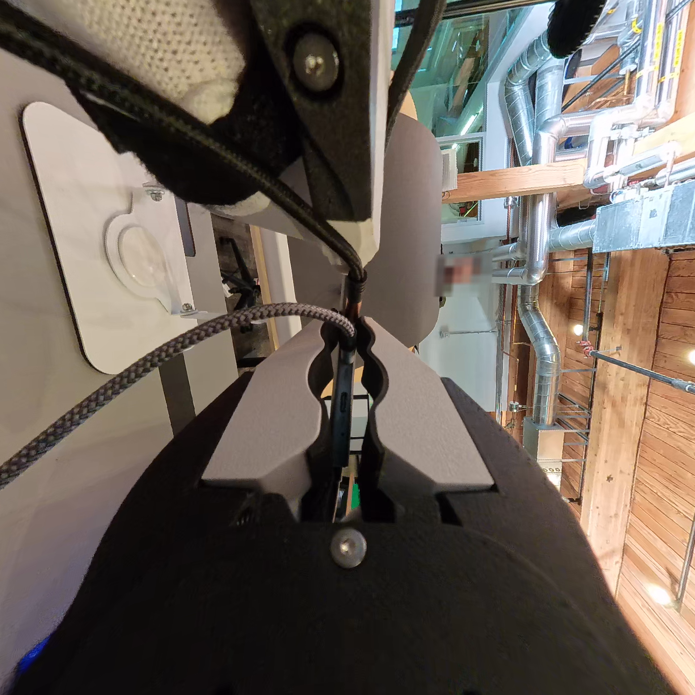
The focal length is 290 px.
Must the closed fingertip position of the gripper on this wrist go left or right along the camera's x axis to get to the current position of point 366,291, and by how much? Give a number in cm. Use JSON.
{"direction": "right", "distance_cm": 2.3}

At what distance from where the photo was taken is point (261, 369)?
0.315ft

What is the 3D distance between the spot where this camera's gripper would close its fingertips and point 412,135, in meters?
0.33

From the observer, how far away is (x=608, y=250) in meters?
1.99

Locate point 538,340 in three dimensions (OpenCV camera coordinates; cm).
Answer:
(201.0, -7.0, 306.9)

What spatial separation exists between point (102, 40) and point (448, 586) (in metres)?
0.09

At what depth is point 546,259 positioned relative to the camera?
263.9 centimetres

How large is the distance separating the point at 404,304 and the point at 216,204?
36.0 centimetres

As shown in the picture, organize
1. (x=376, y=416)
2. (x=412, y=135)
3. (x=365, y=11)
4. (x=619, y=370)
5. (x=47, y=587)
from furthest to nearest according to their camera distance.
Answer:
(x=619, y=370) > (x=412, y=135) > (x=47, y=587) > (x=376, y=416) > (x=365, y=11)

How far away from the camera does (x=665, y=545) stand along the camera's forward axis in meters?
2.61

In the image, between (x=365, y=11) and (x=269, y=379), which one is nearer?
(x=365, y=11)

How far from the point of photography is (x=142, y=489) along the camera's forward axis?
0.202 feet

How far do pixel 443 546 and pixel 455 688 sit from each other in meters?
0.02

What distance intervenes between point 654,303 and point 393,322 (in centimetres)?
332.3

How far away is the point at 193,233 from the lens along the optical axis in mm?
425

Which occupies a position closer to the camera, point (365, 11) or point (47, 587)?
point (365, 11)

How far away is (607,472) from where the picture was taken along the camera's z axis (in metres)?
2.87

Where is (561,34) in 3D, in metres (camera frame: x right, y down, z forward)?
(0.949, -1.388, 1.292)

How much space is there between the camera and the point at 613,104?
2.67m

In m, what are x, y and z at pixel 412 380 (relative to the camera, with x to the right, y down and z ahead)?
(0.021, 0.010, 0.093)

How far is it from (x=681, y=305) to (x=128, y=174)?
356.3 centimetres

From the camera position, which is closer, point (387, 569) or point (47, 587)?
point (387, 569)

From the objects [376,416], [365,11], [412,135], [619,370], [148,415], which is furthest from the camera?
[619,370]

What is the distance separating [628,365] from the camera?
85.64 inches

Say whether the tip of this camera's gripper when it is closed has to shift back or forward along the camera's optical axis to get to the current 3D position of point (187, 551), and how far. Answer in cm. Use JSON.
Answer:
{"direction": "back", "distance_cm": 10.4}

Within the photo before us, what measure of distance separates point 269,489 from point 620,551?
15.288ft

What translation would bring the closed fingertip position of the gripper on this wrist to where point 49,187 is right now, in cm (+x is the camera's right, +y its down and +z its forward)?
(-23.6, -11.2, 7.8)
